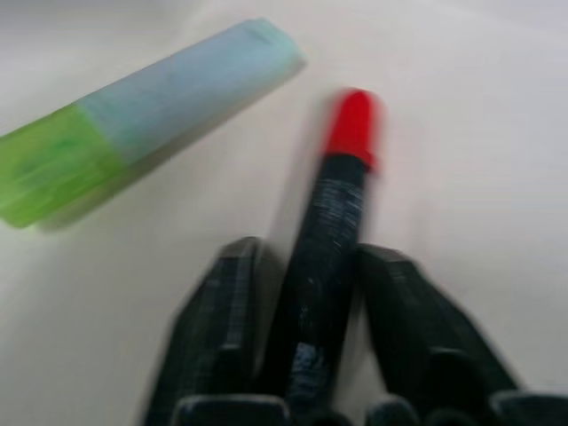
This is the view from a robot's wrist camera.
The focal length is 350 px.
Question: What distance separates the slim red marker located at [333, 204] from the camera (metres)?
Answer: 0.097 metres.

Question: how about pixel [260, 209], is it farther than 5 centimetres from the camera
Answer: Yes.

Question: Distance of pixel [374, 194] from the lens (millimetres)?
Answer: 119 millimetres.

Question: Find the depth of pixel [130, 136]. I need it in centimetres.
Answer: 10.4 centimetres.

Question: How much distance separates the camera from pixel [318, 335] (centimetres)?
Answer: 7.9 centimetres.

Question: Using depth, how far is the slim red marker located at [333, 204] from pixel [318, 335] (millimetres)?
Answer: 36 millimetres.

